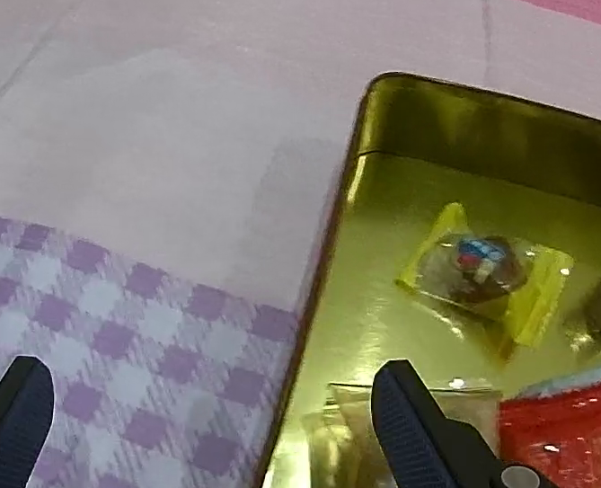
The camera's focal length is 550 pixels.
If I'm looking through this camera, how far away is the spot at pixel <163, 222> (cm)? 21.9 cm or so.
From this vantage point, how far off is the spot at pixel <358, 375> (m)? I'd estimate 0.190 m.
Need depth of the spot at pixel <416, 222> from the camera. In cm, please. Roughly 22.4 cm from the viewpoint.
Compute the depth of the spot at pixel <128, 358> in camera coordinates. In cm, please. Roughly 18.9 cm from the viewpoint.
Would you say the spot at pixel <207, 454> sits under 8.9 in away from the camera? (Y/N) Y
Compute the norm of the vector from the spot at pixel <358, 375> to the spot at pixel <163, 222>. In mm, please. Straight line: 98 mm.
